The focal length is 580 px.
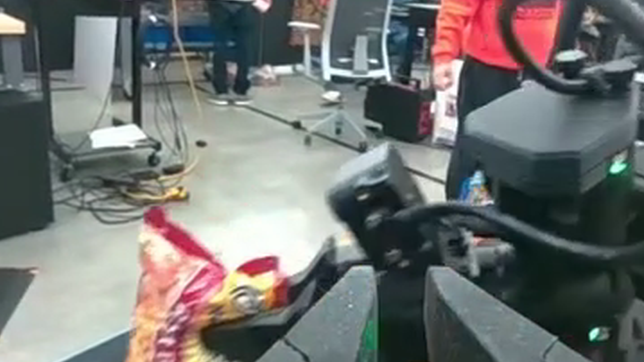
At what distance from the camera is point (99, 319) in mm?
1953

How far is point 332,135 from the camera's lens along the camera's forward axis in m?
4.469

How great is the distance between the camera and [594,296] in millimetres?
247

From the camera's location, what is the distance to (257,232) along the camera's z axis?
107.57 inches

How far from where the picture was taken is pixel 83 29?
11.678 ft

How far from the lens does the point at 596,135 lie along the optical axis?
21.6cm

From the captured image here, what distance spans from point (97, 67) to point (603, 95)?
146.95 inches

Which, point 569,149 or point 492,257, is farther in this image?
point 492,257

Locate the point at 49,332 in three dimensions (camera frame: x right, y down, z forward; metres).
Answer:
(-0.861, 0.481, 1.867)

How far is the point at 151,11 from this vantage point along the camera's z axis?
3667 millimetres

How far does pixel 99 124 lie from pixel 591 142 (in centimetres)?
374.1

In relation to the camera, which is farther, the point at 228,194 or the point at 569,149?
the point at 228,194

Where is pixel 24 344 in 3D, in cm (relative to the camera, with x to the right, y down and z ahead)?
(-90.1, 49.8, 178.8)

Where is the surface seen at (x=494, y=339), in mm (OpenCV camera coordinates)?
(22, 21, 74)

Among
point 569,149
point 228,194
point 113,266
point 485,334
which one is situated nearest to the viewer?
point 485,334

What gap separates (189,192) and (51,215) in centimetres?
73.1

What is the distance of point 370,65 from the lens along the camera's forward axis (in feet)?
13.852

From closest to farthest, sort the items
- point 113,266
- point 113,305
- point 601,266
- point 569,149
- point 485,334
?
point 485,334
point 569,149
point 601,266
point 113,305
point 113,266

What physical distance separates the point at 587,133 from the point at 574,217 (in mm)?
34

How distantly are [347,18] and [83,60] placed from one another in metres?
1.735

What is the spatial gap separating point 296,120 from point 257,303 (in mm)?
4255

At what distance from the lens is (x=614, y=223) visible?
230 millimetres
